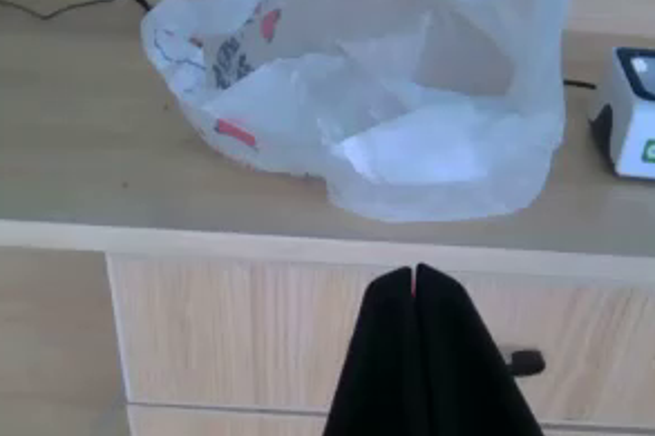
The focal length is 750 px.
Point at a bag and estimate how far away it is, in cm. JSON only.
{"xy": [358, 70], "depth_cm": 39.2}
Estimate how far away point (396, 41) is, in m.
0.637
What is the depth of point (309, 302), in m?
0.474
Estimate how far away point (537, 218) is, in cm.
48.6
